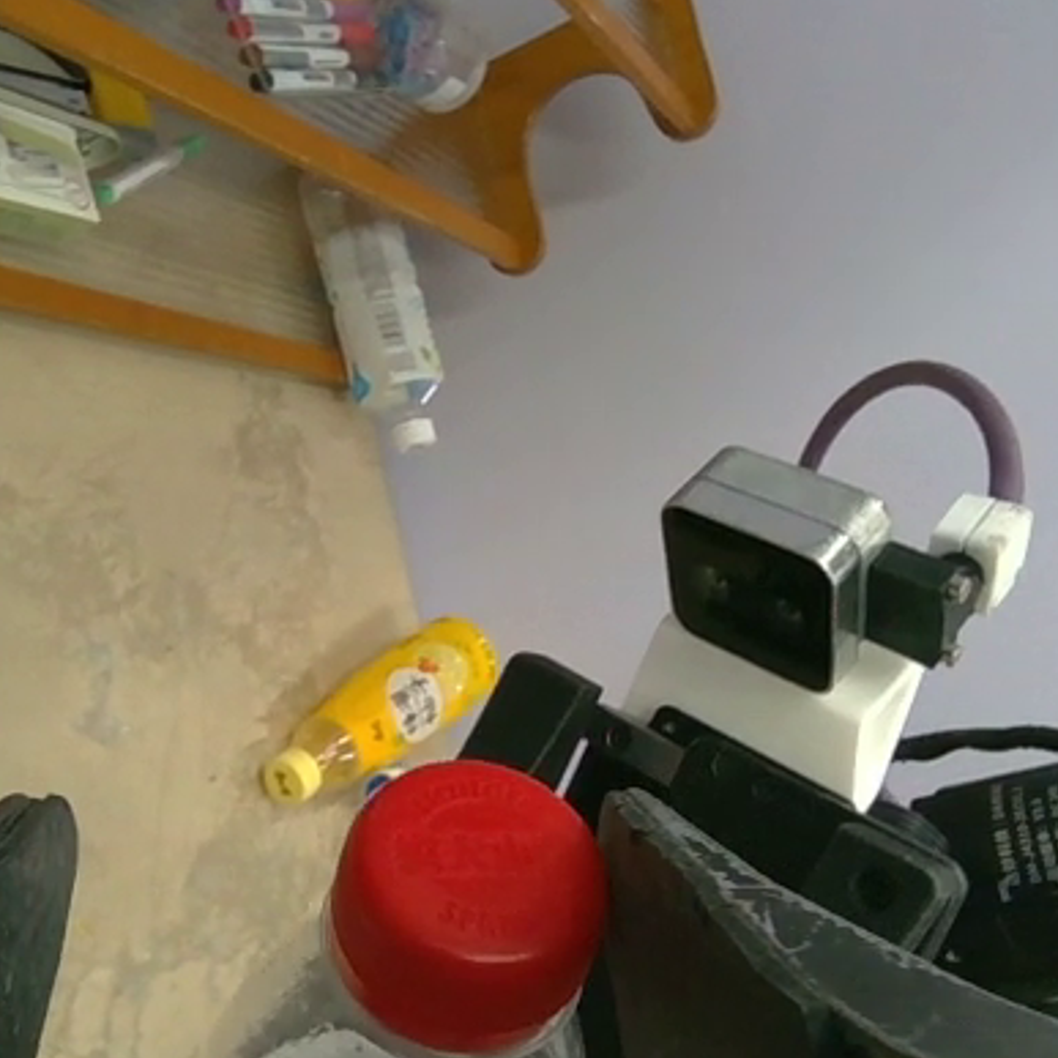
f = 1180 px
Switching sharp focus from the yellow bottle located at <419, 687> to the red cap located at <466, 906>, should the focus distance move nearer or farther? Answer in JSON.
Answer:
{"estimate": "nearer"}
With zero at the image's left edge, would a horizontal ruler reading at the red cap located at <466, 906> exceed one at the yellow cap located at <291, 772>? Answer in JSON.
Answer:
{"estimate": "yes"}
If the red cap located at <466, 906> were nudged slightly to the right in the image, would the gap between it and the yellow cap located at <291, 772> in the photo shrink? Answer in JSON.
Answer:
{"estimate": "no"}
